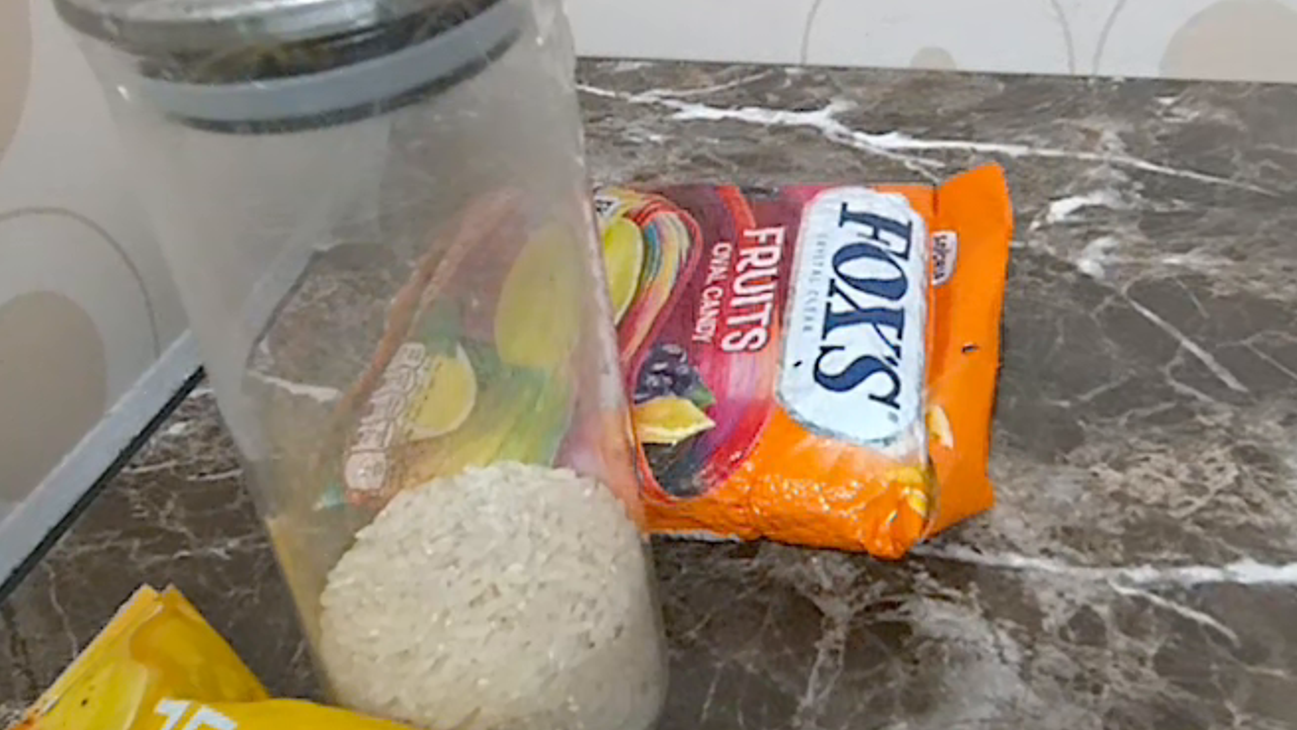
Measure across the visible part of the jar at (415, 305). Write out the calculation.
Actual size ≈ 6.0 cm
Endpoints: (197, 336), (604, 279)
Size in pixels = √((604 - 197)² + (336 - 279)²) = 411 px
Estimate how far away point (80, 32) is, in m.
0.17
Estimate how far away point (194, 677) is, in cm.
23.3
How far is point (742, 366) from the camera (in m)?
0.30
